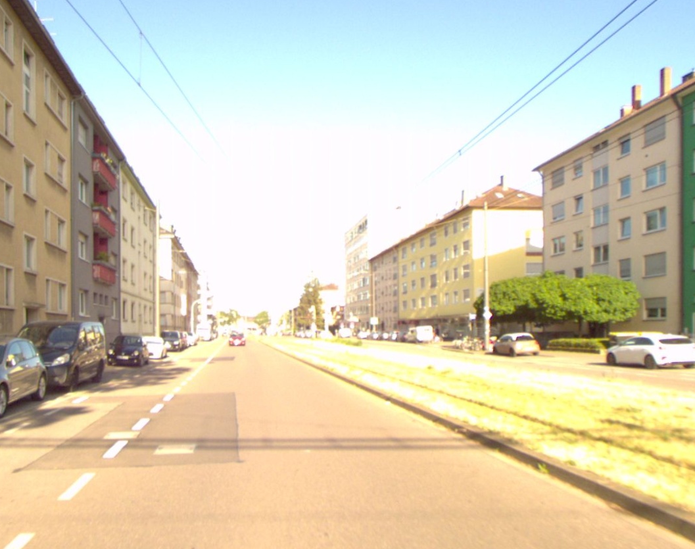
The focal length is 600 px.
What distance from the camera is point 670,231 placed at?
133 feet

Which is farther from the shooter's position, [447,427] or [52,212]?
[52,212]

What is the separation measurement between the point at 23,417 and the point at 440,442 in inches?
317

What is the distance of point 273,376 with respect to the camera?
19.1 m

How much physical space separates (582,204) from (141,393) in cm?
4386

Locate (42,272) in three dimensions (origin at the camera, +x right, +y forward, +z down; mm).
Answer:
(-13445, 24442, -115)

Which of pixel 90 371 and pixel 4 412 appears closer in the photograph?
pixel 4 412

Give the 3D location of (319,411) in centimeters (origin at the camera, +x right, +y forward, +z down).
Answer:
(-64, 1132, 264)

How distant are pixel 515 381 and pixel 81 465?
38.1 feet

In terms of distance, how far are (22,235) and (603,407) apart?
829 inches

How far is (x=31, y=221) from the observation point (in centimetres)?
2339

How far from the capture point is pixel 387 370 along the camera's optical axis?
18731 millimetres

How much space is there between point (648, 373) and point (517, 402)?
1441 cm

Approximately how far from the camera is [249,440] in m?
8.57

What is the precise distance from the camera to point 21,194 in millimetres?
22339

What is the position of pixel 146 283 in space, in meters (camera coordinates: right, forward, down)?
(-19.11, 53.62, 0.90)

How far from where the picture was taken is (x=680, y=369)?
2568 centimetres

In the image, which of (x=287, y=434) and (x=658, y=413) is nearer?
(x=287, y=434)

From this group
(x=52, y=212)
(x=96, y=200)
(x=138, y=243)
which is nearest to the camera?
(x=52, y=212)

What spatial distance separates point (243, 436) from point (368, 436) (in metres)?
1.91

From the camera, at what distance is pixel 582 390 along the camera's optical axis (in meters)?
13.5

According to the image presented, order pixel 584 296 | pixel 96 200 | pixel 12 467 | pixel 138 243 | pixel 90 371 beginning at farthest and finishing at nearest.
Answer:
1. pixel 138 243
2. pixel 584 296
3. pixel 96 200
4. pixel 90 371
5. pixel 12 467

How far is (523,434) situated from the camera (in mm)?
8463
